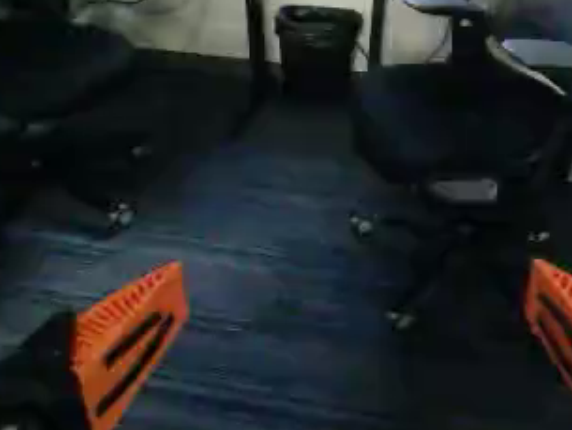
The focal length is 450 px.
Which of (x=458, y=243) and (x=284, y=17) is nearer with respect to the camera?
(x=458, y=243)

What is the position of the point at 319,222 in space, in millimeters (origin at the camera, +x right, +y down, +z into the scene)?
(114, 22, 1489)

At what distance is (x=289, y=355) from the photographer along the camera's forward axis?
1148 millimetres

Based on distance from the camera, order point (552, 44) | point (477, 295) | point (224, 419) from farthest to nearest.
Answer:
point (477, 295) → point (224, 419) → point (552, 44)

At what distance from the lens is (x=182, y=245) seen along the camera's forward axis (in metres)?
1.451

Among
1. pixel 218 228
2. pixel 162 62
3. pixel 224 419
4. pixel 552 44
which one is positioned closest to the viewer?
pixel 552 44

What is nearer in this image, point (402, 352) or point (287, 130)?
point (402, 352)

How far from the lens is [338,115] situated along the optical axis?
2015 mm

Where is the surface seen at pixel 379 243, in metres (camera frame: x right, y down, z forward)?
(0.299, 0.088, 1.411)

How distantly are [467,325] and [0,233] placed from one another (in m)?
1.407

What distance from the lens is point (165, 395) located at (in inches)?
43.28

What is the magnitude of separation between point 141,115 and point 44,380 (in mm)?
2055

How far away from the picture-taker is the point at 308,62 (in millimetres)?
1966

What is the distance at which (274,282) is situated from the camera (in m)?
1.321

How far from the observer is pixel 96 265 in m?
1.404

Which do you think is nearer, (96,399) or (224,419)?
(96,399)

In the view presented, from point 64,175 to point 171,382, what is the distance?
0.921 metres

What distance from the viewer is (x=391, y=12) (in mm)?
1937

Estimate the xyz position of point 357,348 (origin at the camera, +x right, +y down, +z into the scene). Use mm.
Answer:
(182, 333, 1148)

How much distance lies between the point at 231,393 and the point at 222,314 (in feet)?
0.724

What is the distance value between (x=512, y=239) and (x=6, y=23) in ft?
5.564

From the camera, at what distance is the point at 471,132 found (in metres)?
0.908

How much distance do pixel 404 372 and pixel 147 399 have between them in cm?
59.1
